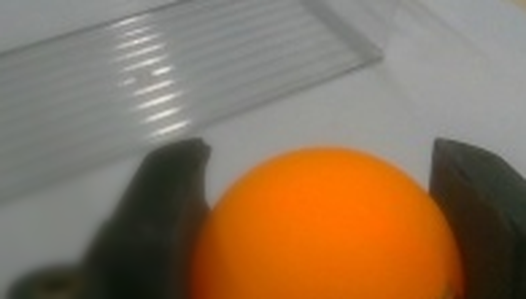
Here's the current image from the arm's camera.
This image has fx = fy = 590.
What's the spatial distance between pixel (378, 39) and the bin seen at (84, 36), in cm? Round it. 16
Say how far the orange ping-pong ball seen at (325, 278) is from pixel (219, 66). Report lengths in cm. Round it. 20
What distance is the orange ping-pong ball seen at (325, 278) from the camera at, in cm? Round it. 7
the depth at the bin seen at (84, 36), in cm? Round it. 22
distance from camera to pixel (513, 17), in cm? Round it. 36
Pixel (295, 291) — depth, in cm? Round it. 7
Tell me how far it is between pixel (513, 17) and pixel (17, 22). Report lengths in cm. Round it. 29
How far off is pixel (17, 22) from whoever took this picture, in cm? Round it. 30
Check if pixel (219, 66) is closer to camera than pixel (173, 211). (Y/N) N
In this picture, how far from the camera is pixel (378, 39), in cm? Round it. 31
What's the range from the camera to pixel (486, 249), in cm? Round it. 8
